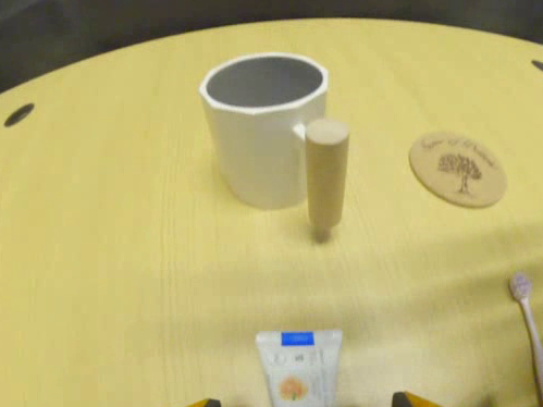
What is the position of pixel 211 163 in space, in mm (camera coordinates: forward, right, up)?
(252, -44, 34)

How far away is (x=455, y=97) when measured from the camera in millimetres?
293

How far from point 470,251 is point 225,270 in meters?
0.154

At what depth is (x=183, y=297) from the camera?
0.615 feet

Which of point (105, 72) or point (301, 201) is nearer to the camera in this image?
point (301, 201)

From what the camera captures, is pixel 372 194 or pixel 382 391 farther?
pixel 372 194

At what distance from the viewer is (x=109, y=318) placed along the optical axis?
18.1 cm

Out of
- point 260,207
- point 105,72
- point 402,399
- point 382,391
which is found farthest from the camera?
point 105,72

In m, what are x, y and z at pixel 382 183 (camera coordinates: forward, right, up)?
(0.231, 0.076, 0.017)

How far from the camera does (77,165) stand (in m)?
0.267

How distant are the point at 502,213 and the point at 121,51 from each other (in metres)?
0.496

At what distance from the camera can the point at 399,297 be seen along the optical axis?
179 millimetres

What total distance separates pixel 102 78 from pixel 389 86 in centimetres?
32.1

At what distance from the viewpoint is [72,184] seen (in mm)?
254

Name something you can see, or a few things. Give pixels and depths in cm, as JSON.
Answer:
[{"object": "pale wood-grain desktop", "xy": [68, 296], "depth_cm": 19.2}, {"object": "cup", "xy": [261, 127], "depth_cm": 16.9}]

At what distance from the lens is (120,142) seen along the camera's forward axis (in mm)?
280

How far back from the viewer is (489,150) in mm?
249
